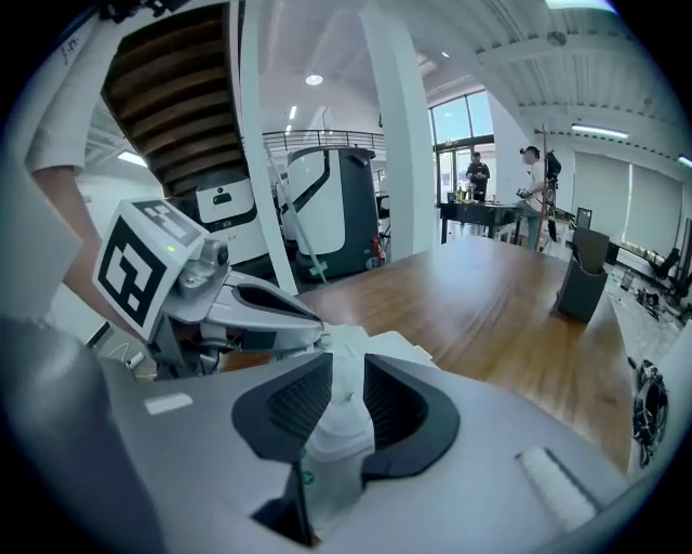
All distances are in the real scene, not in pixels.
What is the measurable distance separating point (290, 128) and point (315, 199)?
665.1cm

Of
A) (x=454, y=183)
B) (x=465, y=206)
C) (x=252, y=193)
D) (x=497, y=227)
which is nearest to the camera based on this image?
(x=497, y=227)

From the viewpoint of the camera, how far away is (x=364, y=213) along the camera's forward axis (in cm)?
123.6

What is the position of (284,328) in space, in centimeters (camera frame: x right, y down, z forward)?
(-5.0, 4.3, 12.1)

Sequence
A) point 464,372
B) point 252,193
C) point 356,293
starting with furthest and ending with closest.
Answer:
point 252,193 → point 356,293 → point 464,372

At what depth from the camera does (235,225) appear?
1.238 m

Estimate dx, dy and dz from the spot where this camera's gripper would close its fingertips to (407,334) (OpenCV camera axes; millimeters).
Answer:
(94, 36, 117)

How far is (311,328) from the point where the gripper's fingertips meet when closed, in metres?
0.042

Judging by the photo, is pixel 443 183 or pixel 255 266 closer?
pixel 255 266

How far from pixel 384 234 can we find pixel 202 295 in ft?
6.790

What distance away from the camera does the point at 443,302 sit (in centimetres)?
27.5

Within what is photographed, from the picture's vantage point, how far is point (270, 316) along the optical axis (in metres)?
0.121

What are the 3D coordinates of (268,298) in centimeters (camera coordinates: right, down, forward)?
(-8.1, 2.4, 15.5)

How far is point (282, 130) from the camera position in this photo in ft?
15.682

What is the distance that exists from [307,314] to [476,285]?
356mm

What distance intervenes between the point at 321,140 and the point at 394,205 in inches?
272.32

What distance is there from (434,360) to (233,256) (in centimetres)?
163.7

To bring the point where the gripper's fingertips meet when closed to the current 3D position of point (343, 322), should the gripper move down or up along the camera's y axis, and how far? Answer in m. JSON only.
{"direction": "down", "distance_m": 0.029}

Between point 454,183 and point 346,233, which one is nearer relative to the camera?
point 346,233

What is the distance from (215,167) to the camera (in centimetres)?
156.3

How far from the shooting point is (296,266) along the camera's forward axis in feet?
4.563

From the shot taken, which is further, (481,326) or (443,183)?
(443,183)

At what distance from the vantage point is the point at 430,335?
0.700 ft

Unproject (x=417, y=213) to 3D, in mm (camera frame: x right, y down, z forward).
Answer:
(424, -370, 913)

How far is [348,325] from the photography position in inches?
10.31

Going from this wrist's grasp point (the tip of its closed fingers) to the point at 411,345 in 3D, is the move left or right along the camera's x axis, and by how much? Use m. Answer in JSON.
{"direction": "right", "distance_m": 0.091}

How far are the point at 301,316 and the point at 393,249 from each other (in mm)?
1135
